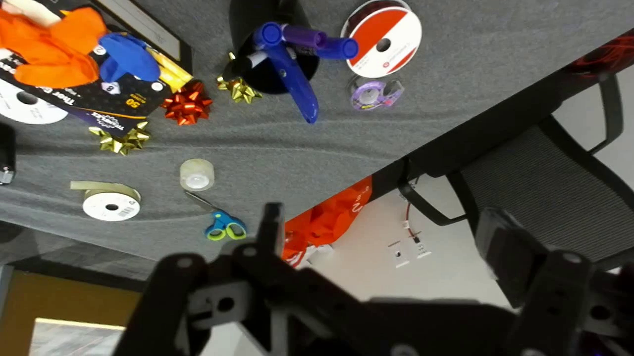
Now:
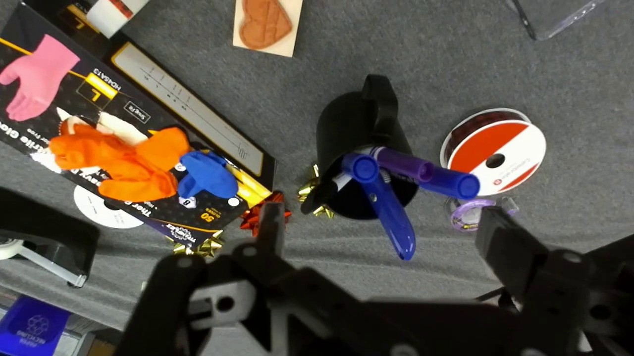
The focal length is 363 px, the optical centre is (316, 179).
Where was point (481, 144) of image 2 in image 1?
[371, 29]
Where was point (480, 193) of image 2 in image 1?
[373, 75]
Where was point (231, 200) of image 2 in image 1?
[154, 85]
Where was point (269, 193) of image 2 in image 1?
[190, 77]
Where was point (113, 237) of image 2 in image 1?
[31, 136]
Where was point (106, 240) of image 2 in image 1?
[24, 139]
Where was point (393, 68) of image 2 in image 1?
out of view
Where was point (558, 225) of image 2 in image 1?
[435, 103]
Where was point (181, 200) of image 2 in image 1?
[104, 85]
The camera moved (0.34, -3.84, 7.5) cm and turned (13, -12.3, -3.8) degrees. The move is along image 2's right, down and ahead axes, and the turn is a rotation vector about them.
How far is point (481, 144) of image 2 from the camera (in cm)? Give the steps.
Match in image 1: (371, 29)
Lens distortion: small
With the camera's turn undone = (371, 29) rotated by (-13, 12.3, 3.8) degrees = (456, 119)
Shift in x = 456 - 481 = -25 px
Pixels from centre = 456 - 316 = 140 px
Depth = (focal length * move right - pixels from centre * move ahead) / shift = (363 * 0.34 - 140 * 7.5) / (-25) = (123.42 - 1050) / (-25) = -926.58 / (-25) = 37.1 cm
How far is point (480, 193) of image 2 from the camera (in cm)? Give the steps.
Match in image 1: (373, 75)
Lens distortion: small
With the camera's turn undone = (373, 75) rotated by (-13, 12.3, 3.8) degrees = (458, 163)
Shift in y = 163 - 193 = -30 px
Pixels from centre = 163 - 179 = -16 px
Depth = (focal length * move down - pixels from centre * move ahead) / shift = (363 * (-3.84) - (-16) * 7.5) / (-30) = (-1393.92 - (-120)) / (-30) = -1273.92 / (-30) = 42.5 cm
